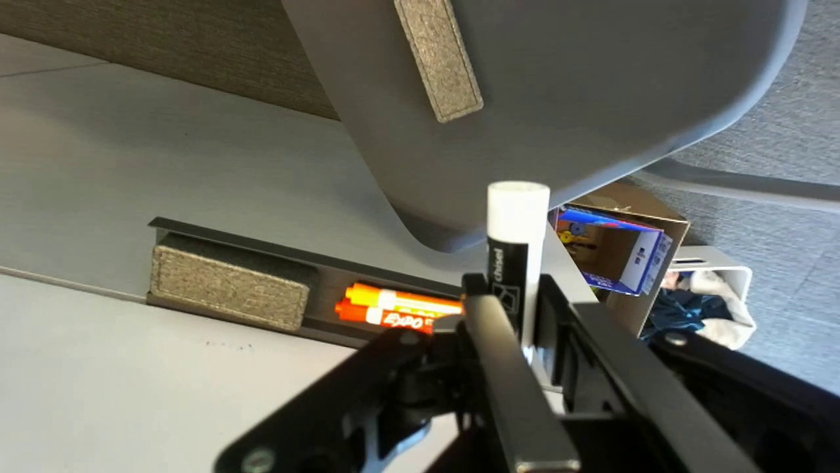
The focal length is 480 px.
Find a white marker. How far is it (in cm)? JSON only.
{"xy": [517, 199], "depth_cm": 13.9}
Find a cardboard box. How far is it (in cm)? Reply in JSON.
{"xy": [617, 247], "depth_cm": 124.4}
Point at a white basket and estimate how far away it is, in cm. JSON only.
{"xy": [695, 258], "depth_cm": 133.4}
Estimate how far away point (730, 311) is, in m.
1.349
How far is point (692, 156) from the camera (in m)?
1.320
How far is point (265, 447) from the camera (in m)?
0.081
